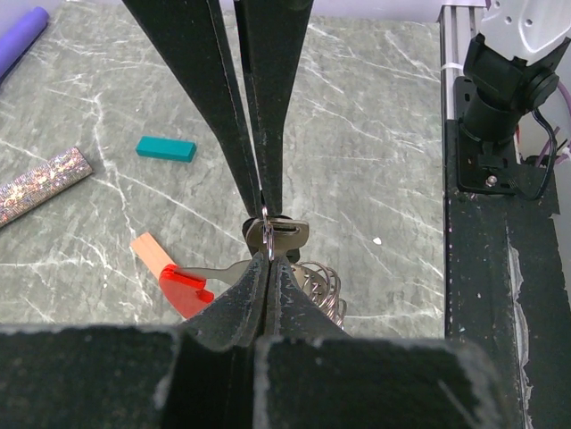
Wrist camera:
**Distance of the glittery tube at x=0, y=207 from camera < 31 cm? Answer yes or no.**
no

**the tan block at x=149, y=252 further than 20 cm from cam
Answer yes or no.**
yes

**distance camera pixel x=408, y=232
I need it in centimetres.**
43.6

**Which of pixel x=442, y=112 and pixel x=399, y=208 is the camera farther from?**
pixel x=442, y=112

